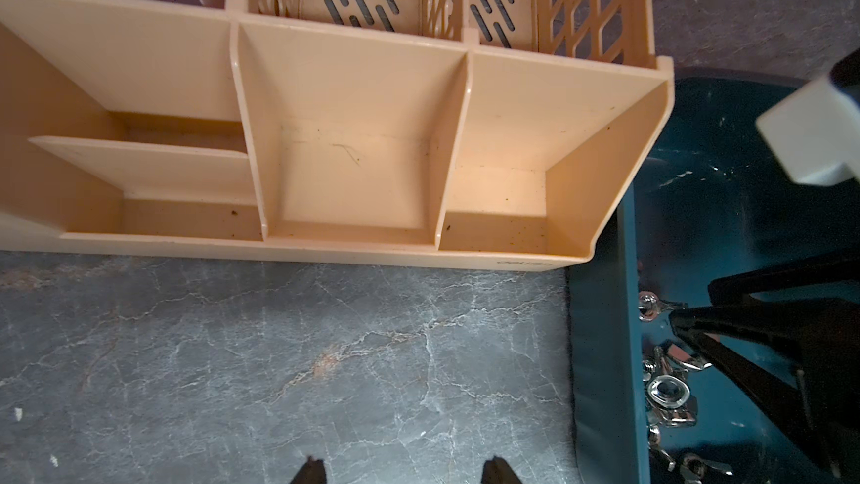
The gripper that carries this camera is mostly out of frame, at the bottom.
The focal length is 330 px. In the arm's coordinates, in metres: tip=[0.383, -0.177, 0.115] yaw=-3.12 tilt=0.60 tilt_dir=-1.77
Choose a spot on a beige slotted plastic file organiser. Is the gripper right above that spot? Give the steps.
Beige slotted plastic file organiser: pixel (142, 127)
Going straight down, the gripper lands at: (378, 398)
Offset right in the image ~ -0.125 m
Offset up in the image ~ 0.138 m
Image right, in the arm's axes = (cos(yaw), sin(yaw)) = (cos(-3.12), sin(-3.12)) = (-1.000, -0.022)
Image up, in the arm's axes = (-sin(yaw), cos(yaw)) = (0.022, -1.000)
Move = offset right * image right + offset up * image up = -0.125 * (-1.000, -0.022) + 0.138 * (0.022, -1.000) = (0.128, -0.135) m
Target = tip + move = (0.383, -0.177) + (0.128, -0.135) = (0.511, -0.312) m
Length of the move = sqrt(0.128**2 + (-0.135)**2) = 0.186 m
Lined up (within 0.02 m)? 0.186 >= 0.02, so no
